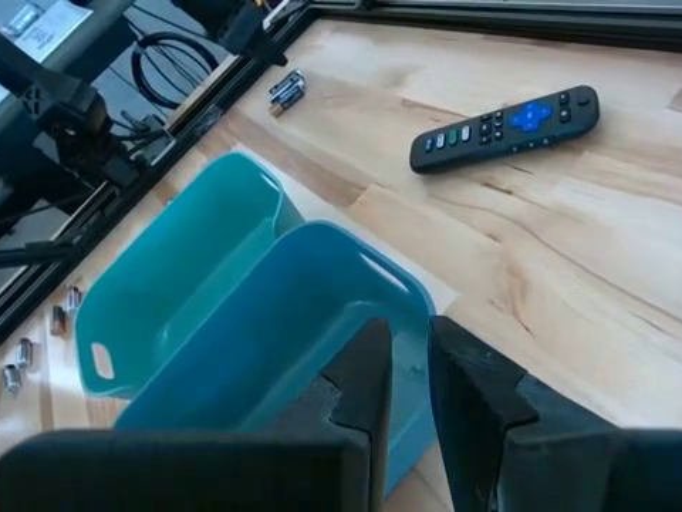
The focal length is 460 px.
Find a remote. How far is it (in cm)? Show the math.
Position in the image: (546, 121)
Edge pixels: (409, 161), (598, 106)
Span in pixels = sqrt((598 - 409)^2 + (161 - 106)^2) = 197 px
Physical span ≈ 13.8 cm
Distance = focal length * physical span / span in pixels = 460 * 13.8 / 197 = 32.2 cm
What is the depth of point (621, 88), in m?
0.326
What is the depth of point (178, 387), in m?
0.297
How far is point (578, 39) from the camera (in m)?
0.375
